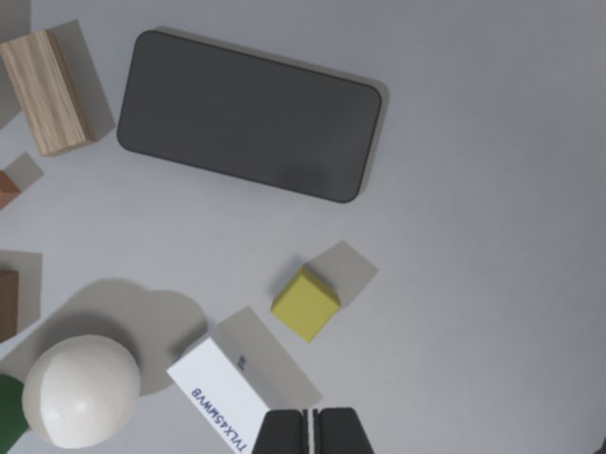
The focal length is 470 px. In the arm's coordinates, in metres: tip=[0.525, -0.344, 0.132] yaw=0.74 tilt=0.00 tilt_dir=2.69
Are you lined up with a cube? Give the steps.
Cube: pixel (305, 305)
Where the gripper would land: (306, 290)
Error right in the image ~ -0.001 m
Error up in the image ~ -0.009 m
Image right, in the arm's axes = (cos(yaw), sin(yaw)) = (cos(0.74), sin(0.74)) = (0.738, 0.674)
Image up, in the arm's axes = (-sin(yaw), cos(yaw)) = (-0.674, 0.738)
Move = error right * image right + error up * image up = -0.001 * (0.738, 0.674) + (-0.009) * (-0.674, 0.738) = (0.005, -0.007) m
Target = tip + move = (0.525, -0.344) + (0.005, -0.007) = (0.530, -0.351) m
Length of the move = sqrt(0.005**2 + (-0.007)**2) = 0.009 m
Lined up (within 0.02 m)? 0.009 < 0.02, so yes
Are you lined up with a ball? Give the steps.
Ball: pixel (81, 392)
Where the gripper would land: (306, 290)
Error right in the image ~ -0.125 m
Error up in the image ~ -0.045 m
Image right, in the arm's axes = (cos(yaw), sin(yaw)) = (cos(0.74), sin(0.74)) = (0.738, 0.674)
Image up, in the arm's axes = (-sin(yaw), cos(yaw)) = (-0.674, 0.738)
Move = error right * image right + error up * image up = -0.125 * (0.738, 0.674) + (-0.045) * (-0.674, 0.738) = (-0.062, -0.117) m
Target = tip + move = (0.525, -0.344) + (-0.062, -0.117) = (0.463, -0.461) m
Length of the move = sqrt((-0.062)**2 + (-0.117)**2) = 0.132 m
Lined up (within 0.02 m)? 0.132 >= 0.02, so no
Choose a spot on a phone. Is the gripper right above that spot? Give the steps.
Phone: pixel (247, 116)
Where the gripper would land: (306, 290)
Error right in the image ~ -0.032 m
Error up in the image ~ 0.107 m
Image right, in the arm's axes = (cos(yaw), sin(yaw)) = (cos(0.74), sin(0.74)) = (0.738, 0.674)
Image up, in the arm's axes = (-sin(yaw), cos(yaw)) = (-0.674, 0.738)
Move = error right * image right + error up * image up = -0.032 * (0.738, 0.674) + 0.107 * (-0.674, 0.738) = (-0.096, 0.057) m
Target = tip + move = (0.525, -0.344) + (-0.096, 0.057) = (0.429, -0.287) m
Length of the move = sqrt((-0.096)**2 + 0.057**2) = 0.112 m
Lined up (within 0.02 m)? 0.112 >= 0.02, so no
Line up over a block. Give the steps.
Block: pixel (47, 93)
Where the gripper would land: (306, 290)
Error right in the image ~ -0.152 m
Error up in the image ~ 0.125 m
Image right, in the arm's axes = (cos(yaw), sin(yaw)) = (cos(0.74), sin(0.74)) = (0.738, 0.674)
Image up, in the arm's axes = (-sin(yaw), cos(yaw)) = (-0.674, 0.738)
Move = error right * image right + error up * image up = -0.152 * (0.738, 0.674) + 0.125 * (-0.674, 0.738) = (-0.196, -0.010) m
Target = tip + move = (0.525, -0.344) + (-0.196, -0.010) = (0.329, -0.354) m
Length of the move = sqrt((-0.196)**2 + (-0.010)**2) = 0.196 m
Lined up already (within 0.02 m)? 0.196 >= 0.02, so no
